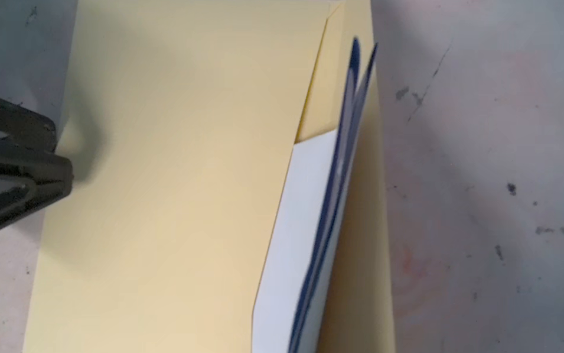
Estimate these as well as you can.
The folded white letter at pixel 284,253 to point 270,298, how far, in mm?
~15 mm
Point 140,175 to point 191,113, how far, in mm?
~30 mm
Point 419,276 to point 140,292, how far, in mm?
~102 mm
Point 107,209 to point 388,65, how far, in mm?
~118 mm
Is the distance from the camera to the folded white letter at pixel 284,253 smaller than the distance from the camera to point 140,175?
yes
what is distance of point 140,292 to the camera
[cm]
Somewhere near 14.7 cm.
